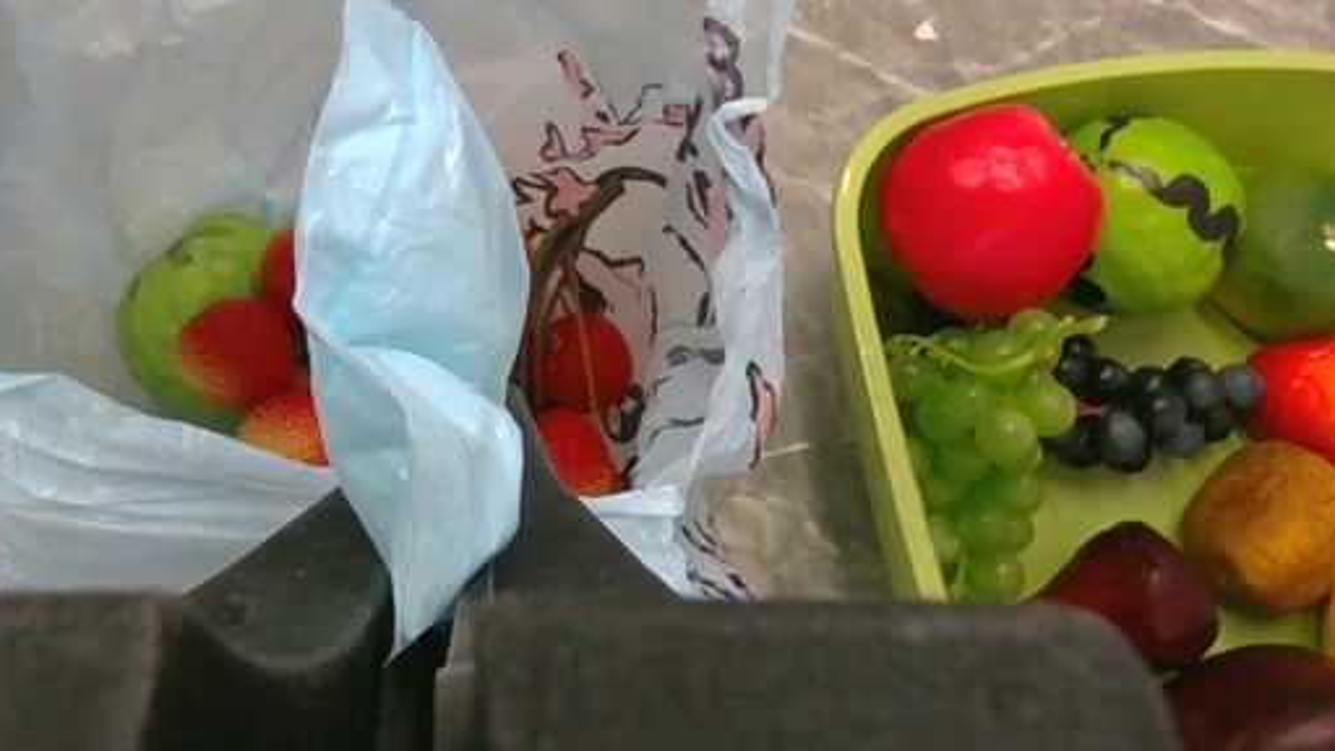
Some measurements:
[request] If this photo were printed as a transparency, would the green fruit seen at column 1174, row 194 appear on the left or right when viewed face-up?
[reply] Right
[request] If the red apple seen at column 989, row 194 slid sideways at a constant speed, which way, left or right, would get it out of the photo later?
[reply] Left
[request] Should the camera pan left to bring the red apple seen at column 989, row 194 to the centre of the shot?
[reply] No
